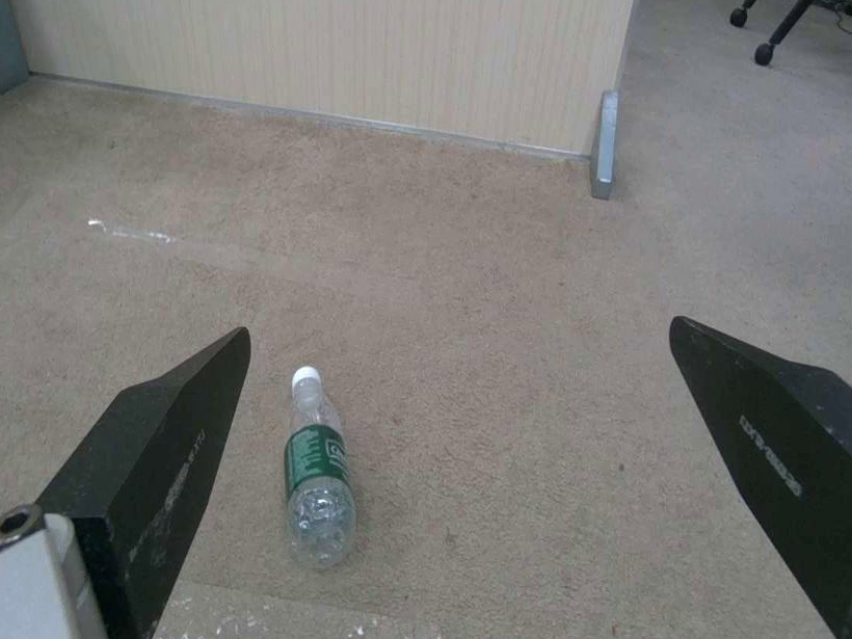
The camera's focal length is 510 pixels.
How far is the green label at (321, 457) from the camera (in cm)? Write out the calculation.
True size ≈ 5.6 cm
Edges: (285, 464), (345, 454)
Size in the image = √((345 - 285)² + (464 - 454)²) = 61 px
Depth = focal length × true size / size in the image = 510 × 5.6 / 61 = 46.8 cm
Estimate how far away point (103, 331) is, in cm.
63.5
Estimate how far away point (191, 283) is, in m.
0.71
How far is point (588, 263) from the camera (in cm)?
82.6
